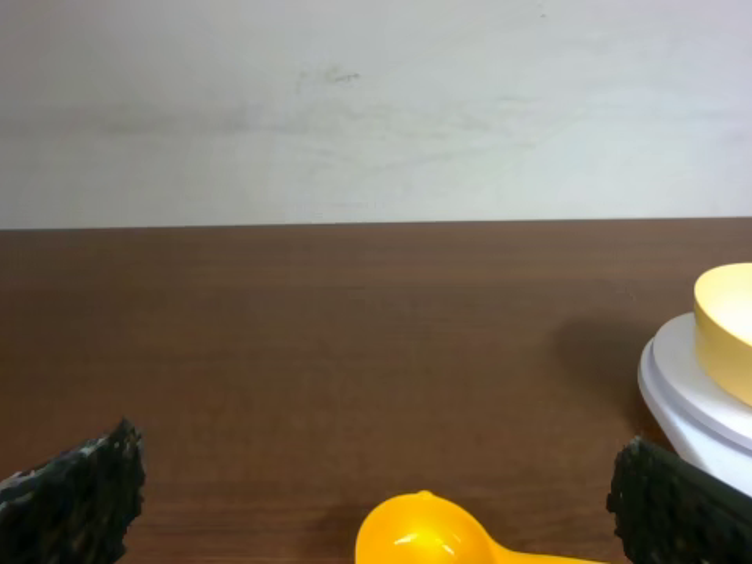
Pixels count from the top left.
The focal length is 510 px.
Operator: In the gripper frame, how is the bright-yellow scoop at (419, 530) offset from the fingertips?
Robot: Right: 1.7 centimeters, down: 14.4 centimeters, forward: 9.7 centimeters
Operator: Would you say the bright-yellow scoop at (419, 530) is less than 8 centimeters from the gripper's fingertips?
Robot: No
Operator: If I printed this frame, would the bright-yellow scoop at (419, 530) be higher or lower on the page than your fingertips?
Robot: Lower
